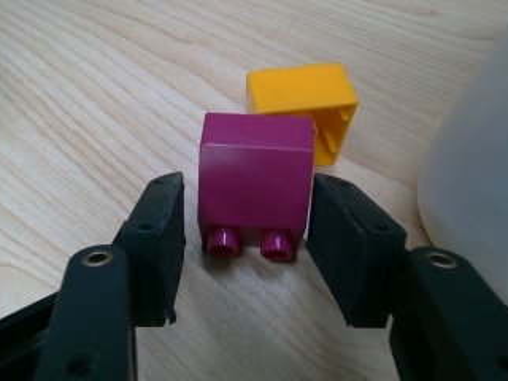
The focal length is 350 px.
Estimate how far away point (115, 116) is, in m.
0.149
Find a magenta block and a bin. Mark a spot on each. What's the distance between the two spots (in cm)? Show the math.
Magenta block: at (254, 181), depth ≈ 8.3 cm
Bin: at (494, 183), depth ≈ 7.1 cm
Gap across the image ≈ 4.9 cm
Depth gap = 8.3 - 7.1 = 1.2 cm
Straight-line distance = √(gap across the image² + depth gap²) = √(4.9² + 1.2²) = 5.0 cm
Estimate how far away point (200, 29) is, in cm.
17.9
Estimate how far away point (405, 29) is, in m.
0.171
